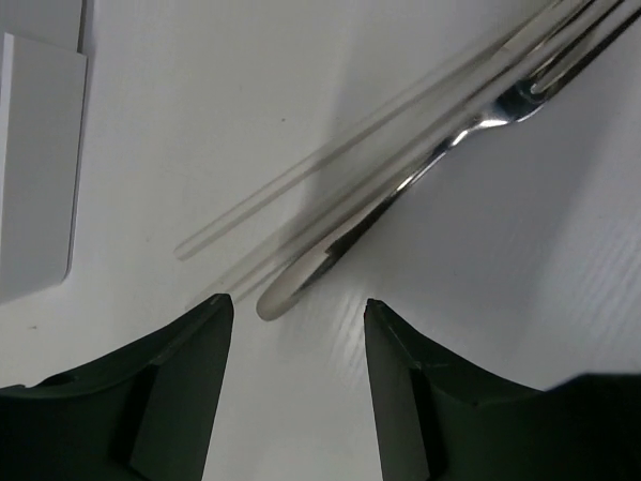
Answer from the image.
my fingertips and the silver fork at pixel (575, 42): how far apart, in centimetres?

13.6

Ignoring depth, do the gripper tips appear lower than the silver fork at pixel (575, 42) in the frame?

yes

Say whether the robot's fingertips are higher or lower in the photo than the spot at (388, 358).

higher

